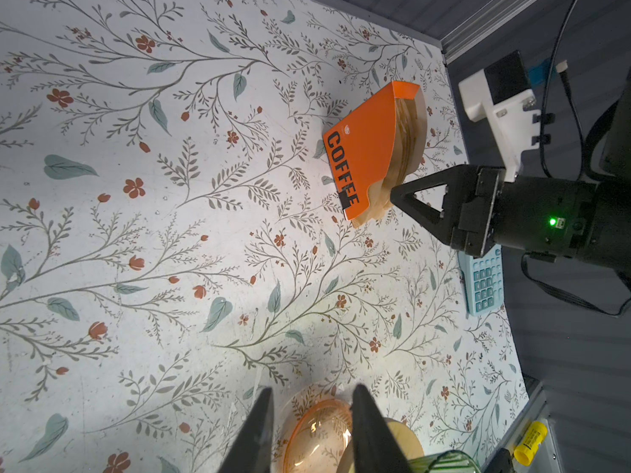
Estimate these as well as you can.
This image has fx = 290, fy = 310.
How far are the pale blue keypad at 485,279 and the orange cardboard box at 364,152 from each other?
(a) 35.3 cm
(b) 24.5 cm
a
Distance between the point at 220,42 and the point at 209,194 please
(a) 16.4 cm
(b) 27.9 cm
a
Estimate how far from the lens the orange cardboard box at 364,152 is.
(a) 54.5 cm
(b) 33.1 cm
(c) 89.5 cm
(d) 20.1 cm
b
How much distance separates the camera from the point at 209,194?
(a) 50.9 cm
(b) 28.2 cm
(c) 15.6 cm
b
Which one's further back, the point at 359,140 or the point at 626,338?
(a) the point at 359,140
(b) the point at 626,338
b
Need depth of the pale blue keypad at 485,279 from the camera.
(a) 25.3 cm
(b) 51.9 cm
b
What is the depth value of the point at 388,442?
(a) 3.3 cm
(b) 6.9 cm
b
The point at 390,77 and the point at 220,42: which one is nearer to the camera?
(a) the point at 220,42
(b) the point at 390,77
a
